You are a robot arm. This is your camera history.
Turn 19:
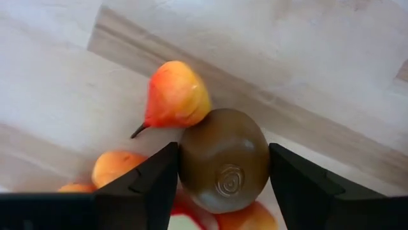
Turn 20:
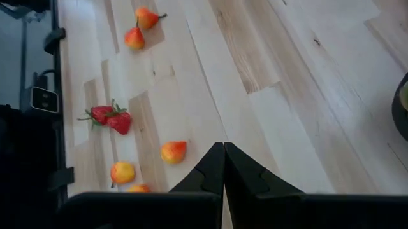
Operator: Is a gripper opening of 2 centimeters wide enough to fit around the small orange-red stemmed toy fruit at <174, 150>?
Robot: No.
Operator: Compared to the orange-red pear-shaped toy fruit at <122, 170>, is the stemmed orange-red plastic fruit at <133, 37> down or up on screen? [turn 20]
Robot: Up.
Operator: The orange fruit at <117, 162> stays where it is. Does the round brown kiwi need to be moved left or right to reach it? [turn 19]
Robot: Left.
